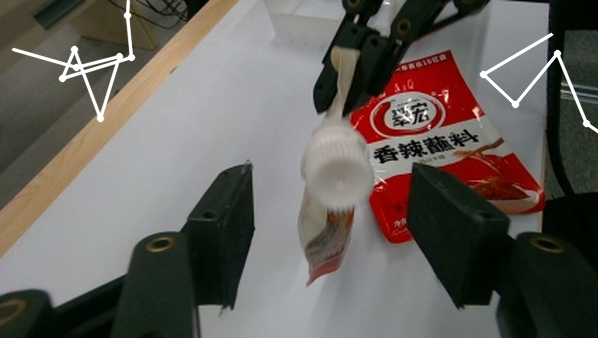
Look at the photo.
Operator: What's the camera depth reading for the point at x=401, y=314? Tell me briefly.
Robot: About 25.0 cm from the camera.
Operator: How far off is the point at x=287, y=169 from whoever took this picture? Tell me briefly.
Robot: Approximately 34.4 cm.
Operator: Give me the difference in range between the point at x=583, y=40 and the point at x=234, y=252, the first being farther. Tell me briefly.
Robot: by 116.7 cm
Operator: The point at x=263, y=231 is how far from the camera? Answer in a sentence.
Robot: I'd estimate 30.8 cm.
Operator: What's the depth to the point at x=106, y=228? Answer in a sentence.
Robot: The depth is 33.5 cm.
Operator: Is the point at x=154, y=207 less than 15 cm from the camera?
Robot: No
